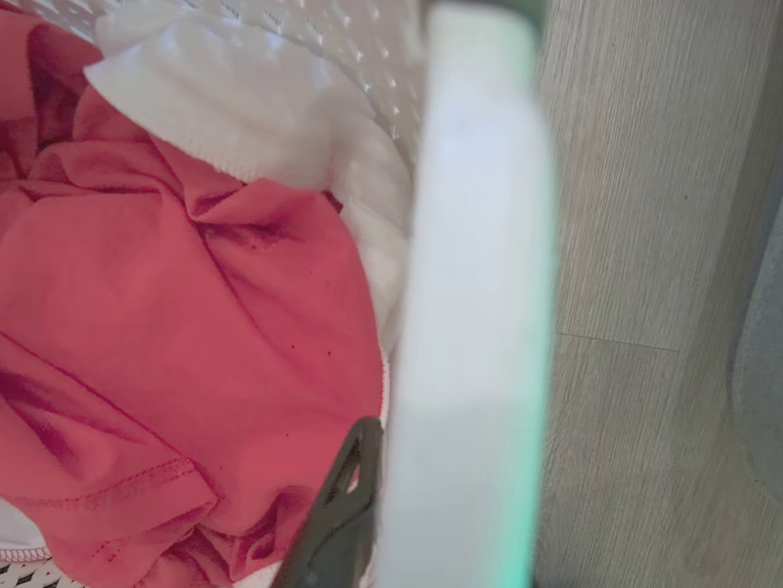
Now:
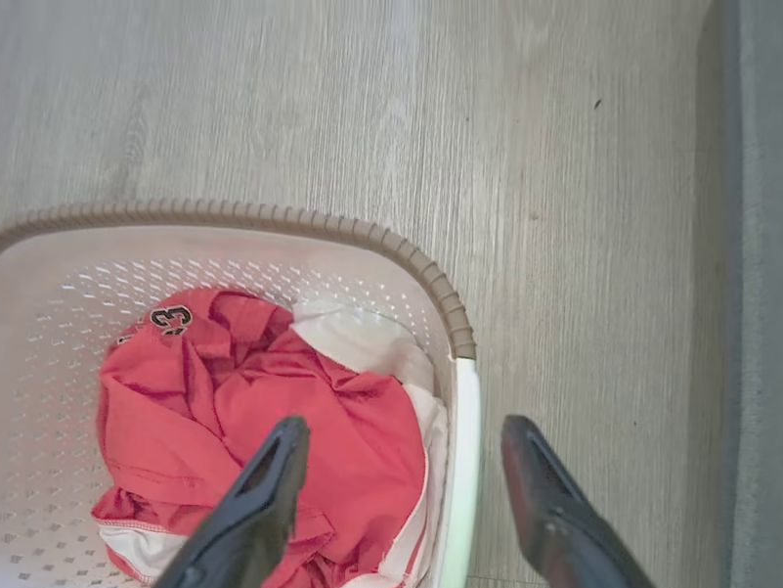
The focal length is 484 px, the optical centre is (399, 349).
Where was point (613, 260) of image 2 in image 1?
[710, 41]
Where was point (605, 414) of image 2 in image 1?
[661, 187]
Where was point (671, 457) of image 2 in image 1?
[706, 232]
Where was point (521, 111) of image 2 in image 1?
out of view
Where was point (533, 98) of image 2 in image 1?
out of view
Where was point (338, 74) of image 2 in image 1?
out of view
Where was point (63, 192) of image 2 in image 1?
out of view
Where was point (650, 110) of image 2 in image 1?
out of view
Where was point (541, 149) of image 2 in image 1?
out of view
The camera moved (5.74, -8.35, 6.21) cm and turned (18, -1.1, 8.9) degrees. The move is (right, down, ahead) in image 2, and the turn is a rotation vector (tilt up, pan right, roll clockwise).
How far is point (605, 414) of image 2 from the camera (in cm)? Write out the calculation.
Same point in image 1: (661, 187)
Lens distortion: small
Corrected for the turn = (661, 187) rotated by (-18, 1.1, -8.9) degrees = (641, 307)
Shift in y = 307 − 414 = -107 px
Pixels from centre = 307 − 349 = -42 px
Depth = (focal length × move down − pixels from centre × move ahead) / shift = (484 × (-8.35) − (-42) × 6.21) / (-107) = (-4041.4 − (-260.82)) / (-107) = -3780.58 / (-107) = 35.3 cm
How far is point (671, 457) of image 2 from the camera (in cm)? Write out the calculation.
Same point in image 1: (706, 232)
Lens distortion: small
Corrected for the turn = (706, 232) rotated by (-18, 1.1, -8.9) degrees = (697, 340)
Shift in y = 340 − 457 = -117 px
Pixels from centre = 340 − 349 = -9 px
Depth = (focal length × move down − pixels from centre × move ahead) / shift = (484 × (-8.35) − (-9) × 6.21) / (-117) = (-4041.4 − (-55.89)) / (-117) = -3985.51 / (-117) = 34.1 cm
